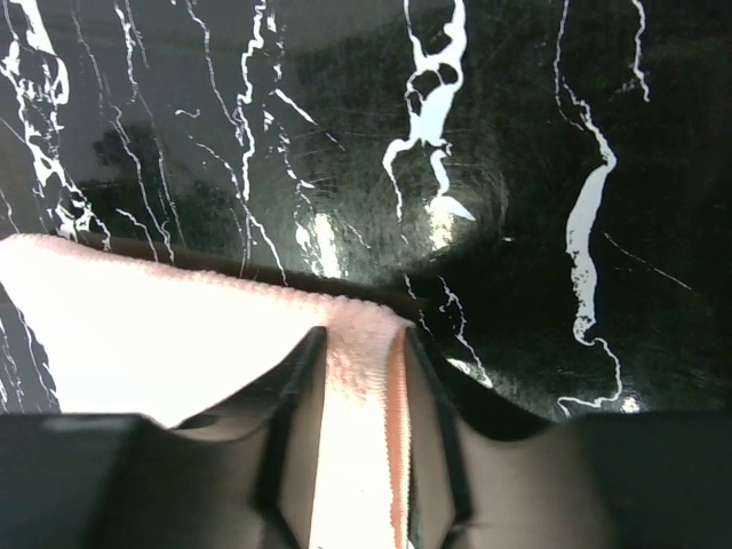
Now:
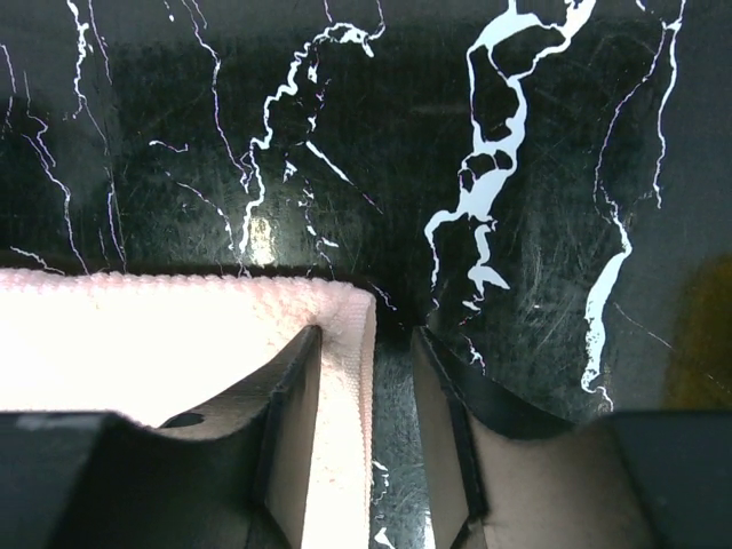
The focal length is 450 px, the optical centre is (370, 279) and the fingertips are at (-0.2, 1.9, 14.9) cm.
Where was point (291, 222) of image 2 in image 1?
[275, 168]
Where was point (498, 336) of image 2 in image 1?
[471, 275]
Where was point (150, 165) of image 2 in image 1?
[179, 131]
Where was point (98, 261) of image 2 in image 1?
[161, 215]
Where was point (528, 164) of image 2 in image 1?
[475, 73]
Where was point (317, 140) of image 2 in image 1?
[283, 86]
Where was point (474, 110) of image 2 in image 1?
[410, 23]
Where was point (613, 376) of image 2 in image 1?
[613, 324]
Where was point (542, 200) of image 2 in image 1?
[497, 113]
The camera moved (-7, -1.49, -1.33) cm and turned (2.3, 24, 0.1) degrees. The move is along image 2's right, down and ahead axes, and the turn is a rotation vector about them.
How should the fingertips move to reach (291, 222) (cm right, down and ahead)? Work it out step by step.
In image 1: (275, 168)
Lens distortion: small
Without the rotation = (275, 168) rotated by (-2.3, -24, -0.1) degrees = (46, 167)
Shift in x = 46 - 291 = -245 px
Pixels from centre = 46 - 370 = -324 px
Depth = (focal length · move right - pixels from centre · move ahead) / shift = (450 · (-7) - (-324) · (-1.33)) / (-245) = (-3150 - 430.92) / (-245) = -3580.92 / (-245) = 14.6 cm
Right of the camera = (x - centre x) · depth / focal length = (291 - 370) · 14.6 / 450 = -2.6 cm
Down from the camera = (y - centre y) · depth / focal length = (222 - 279) · 14.6 / 450 = -1.8 cm
Offset = (right, down, depth) - fingertips = (-2.6, -1.8, 14.6) - (-0.2, 1.9, 14.9) = (-2.4, -3.7, -0.3) cm
Between the fingers? no
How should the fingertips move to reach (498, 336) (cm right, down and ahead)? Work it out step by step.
In image 1: (471, 275)
Lens distortion: small
Without the rotation = (471, 275) rotated by (-2.3, -24, -0.1) degrees = (280, 293)
Shift in x = 280 - 498 = -218 px
Pixels from centre = 280 - 370 = -90 px
Depth = (focal length · move right - pixels from centre · move ahead) / shift = (450 · (-7) - (-90) · (-1.33)) / (-218) = (-3150 - 119.7) / (-218) = -3269.7 / (-218) = 15.0 cm
Right of the camera = (x - centre x) · depth / focal length = (498 - 370) · 15.0 / 450 = 4.3 cm
Down from the camera = (y - centre y) · depth / focal length = (336 - 279) · 15.0 / 450 = 1.9 cm
Offset = (right, down, depth) - fingertips = (4.3, 1.9, 15.0) - (-0.2, 1.9, 14.9) = (4.5, 0.0, 0.1) cm
Between the fingers? maybe
